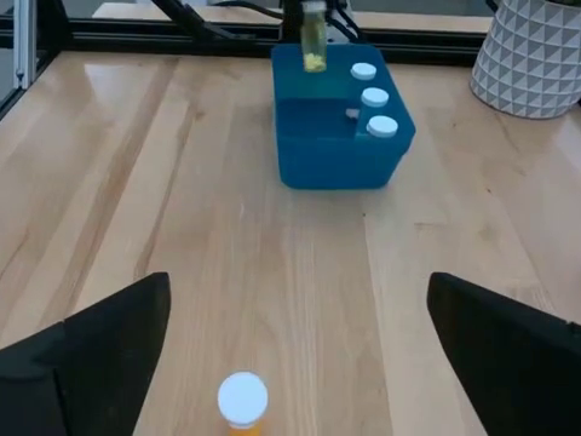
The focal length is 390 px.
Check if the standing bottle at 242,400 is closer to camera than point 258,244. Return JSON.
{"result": true}
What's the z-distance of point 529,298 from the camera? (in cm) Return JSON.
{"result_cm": 32.5}
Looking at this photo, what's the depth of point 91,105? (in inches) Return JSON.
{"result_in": 18.5}
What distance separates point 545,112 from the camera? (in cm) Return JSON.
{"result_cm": 49.0}
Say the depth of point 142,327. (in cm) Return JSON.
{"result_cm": 8.4}
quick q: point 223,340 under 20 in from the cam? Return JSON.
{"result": true}
